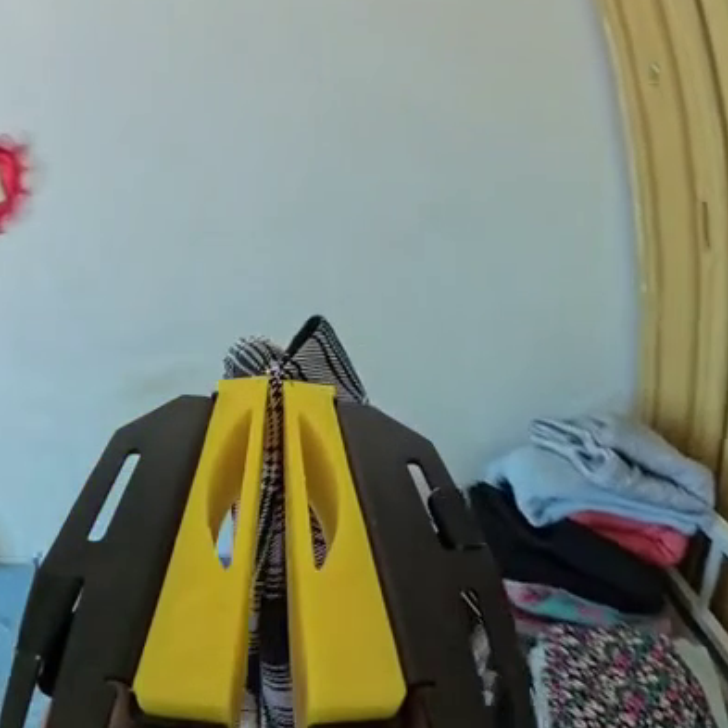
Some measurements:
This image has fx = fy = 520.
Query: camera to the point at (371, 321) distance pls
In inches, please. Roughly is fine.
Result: 45 inches
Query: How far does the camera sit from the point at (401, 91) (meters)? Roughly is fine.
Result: 1.05 meters
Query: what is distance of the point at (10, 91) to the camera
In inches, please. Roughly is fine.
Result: 37 inches
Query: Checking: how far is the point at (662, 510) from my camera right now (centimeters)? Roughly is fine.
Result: 81 centimeters
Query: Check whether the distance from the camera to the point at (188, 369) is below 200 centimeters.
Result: yep
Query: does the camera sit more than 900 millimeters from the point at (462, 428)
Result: yep
